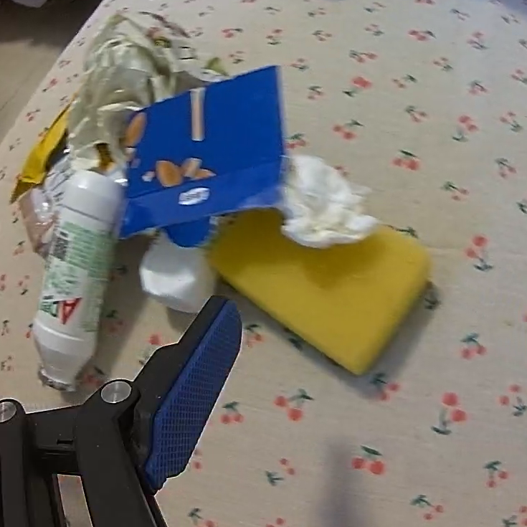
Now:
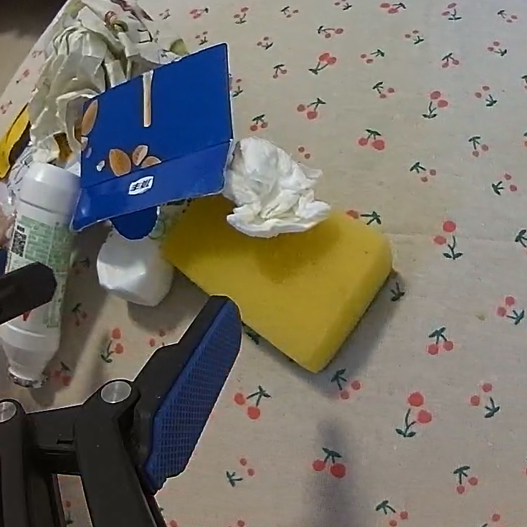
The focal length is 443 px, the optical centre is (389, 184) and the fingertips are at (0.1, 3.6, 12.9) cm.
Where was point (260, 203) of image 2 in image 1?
[312, 216]
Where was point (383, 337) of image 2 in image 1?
[420, 342]
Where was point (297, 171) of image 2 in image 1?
[346, 187]
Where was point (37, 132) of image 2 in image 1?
[75, 141]
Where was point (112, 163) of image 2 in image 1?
[161, 174]
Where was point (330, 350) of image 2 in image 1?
[372, 354]
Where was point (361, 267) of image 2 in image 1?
[406, 277]
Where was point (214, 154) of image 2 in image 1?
[269, 169]
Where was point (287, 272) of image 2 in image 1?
[334, 281]
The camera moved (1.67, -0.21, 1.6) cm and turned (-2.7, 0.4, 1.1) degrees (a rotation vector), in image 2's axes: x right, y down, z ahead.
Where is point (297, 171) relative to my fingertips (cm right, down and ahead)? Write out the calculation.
Same point in image 1: (346, 187)
Lens distortion: small
Without the rotation = (346, 187) rotated by (2.7, -0.4, -1.1) degrees = (343, 167)
Shift in x = 343 − 297 = 46 px
Pixels from centre = 343 − 389 = -46 px
Depth = (focal length × move right − pixels from centre × move ahead) / shift = (443 × 1.67 − (-46) × 1.6) / 46 = (739.81 − (-73.6)) / 46 = 813.41 / 46 = 17.7 cm
Right of the camera = (x − centre x) × depth / focal length = (297 − 389) × 17.7 / 443 = -3.7 cm
Down from the camera = (y − centre y) × depth / focal length = (171 − 184) × 17.7 / 443 = -0.5 cm
From the fingertips = (right, down, depth) − fingertips = (-3.7, -0.5, 17.7) − (0.1, 3.6, 12.9) = (-3.8, -4.1, 4.8) cm
Between the fingers? no
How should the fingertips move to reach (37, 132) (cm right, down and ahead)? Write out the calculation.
Same point in image 1: (75, 141)
Lens distortion: too large to triangulate
Depth by eye ≈ 19.9 cm
Right of the camera ≈ -20.8 cm
Down from the camera ≈ -3.1 cm
From the fingertips = (right, down, depth) − fingertips = (-20.8, -3.1, 19.9) − (0.1, 3.6, 12.9) = (-20.9, -6.7, 7.0) cm
Between the fingers? no
